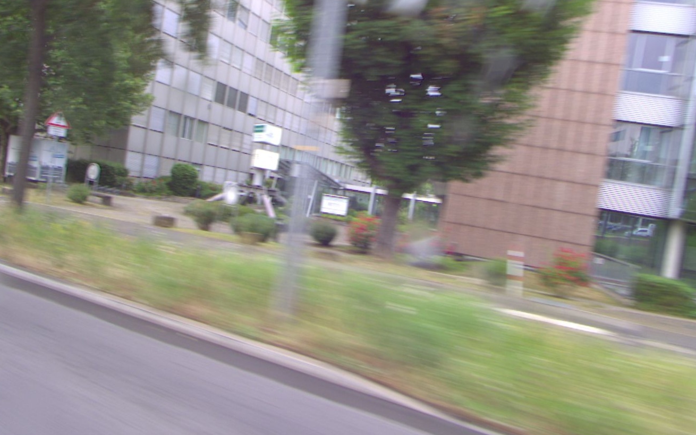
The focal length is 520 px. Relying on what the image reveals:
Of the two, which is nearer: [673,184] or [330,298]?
[330,298]

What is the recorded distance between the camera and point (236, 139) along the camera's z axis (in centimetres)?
4565

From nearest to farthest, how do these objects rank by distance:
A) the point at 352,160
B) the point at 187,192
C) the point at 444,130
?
the point at 444,130
the point at 352,160
the point at 187,192

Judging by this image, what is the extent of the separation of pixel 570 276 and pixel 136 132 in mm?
30410

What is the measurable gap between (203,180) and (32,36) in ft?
95.8

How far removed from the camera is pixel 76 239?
28.3 feet

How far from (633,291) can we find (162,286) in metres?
16.3

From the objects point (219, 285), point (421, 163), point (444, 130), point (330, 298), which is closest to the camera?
point (330, 298)

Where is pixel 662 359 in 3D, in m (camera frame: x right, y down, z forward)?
(3.49, 1.52, 5.91)

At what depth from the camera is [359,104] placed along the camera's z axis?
1452cm

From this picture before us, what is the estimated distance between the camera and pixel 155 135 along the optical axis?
37.1 m

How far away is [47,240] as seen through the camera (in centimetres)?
856

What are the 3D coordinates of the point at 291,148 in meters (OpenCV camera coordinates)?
(-5.97, -6.99, 55.01)

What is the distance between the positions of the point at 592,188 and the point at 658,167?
3083 millimetres

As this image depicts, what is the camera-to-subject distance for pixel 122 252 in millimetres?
8422

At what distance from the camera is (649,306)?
16386mm

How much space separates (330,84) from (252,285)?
2.65 metres

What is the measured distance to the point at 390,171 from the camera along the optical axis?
48.3 feet

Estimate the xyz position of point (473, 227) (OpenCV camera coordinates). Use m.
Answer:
(5.37, 0.39, 22.60)

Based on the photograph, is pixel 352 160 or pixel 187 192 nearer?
pixel 352 160

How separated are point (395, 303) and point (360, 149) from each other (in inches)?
411

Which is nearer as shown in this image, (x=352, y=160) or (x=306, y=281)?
(x=306, y=281)

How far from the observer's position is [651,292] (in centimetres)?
1646
